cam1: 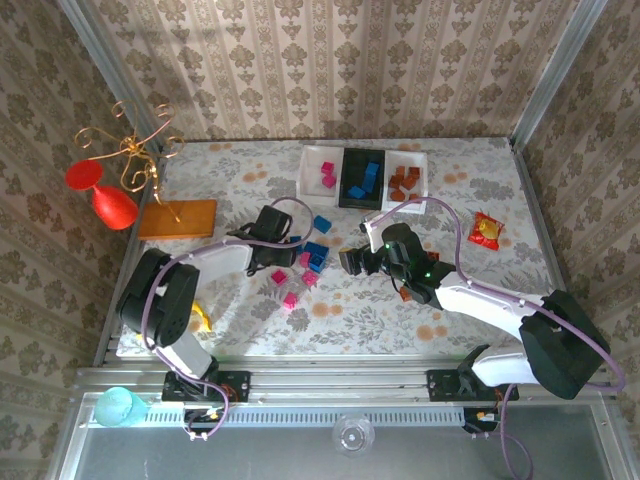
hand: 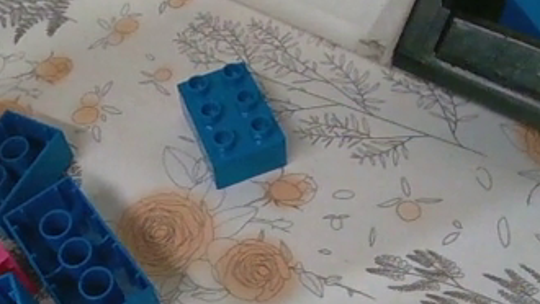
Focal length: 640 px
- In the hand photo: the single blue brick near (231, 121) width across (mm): 33
